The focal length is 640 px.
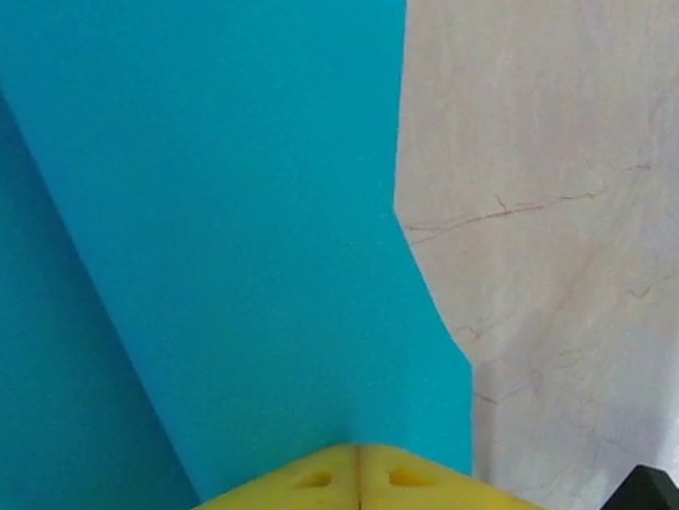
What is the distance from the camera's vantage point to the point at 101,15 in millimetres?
69

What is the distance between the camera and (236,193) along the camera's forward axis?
0.083 m

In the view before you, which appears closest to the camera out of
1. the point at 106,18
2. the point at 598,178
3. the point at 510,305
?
the point at 106,18

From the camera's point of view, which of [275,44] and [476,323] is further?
[476,323]

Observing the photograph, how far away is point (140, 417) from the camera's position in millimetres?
85

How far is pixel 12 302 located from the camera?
70 mm

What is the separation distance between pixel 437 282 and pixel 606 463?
0.541 feet

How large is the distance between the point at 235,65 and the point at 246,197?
1.7 centimetres

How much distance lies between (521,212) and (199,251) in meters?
0.095

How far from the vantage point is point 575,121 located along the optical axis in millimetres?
165

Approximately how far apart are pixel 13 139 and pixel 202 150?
0.021 m

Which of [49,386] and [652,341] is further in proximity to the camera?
[652,341]

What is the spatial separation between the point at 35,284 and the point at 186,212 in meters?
0.019

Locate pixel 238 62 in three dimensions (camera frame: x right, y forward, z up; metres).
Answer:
(-0.013, 0.080, 0.024)

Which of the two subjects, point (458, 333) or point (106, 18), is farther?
point (458, 333)

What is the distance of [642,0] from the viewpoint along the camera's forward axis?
181 mm

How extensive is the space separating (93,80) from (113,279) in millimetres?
22

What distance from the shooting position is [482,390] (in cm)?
15.8

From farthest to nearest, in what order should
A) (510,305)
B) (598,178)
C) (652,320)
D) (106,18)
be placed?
1. (652,320)
2. (598,178)
3. (510,305)
4. (106,18)

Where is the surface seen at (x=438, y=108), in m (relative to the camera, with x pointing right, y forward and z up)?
(0.019, 0.120, 0.028)

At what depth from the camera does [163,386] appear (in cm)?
8.1

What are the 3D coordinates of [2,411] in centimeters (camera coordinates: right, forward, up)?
(-3.7, 7.2, -1.7)

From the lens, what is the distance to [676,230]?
0.256m
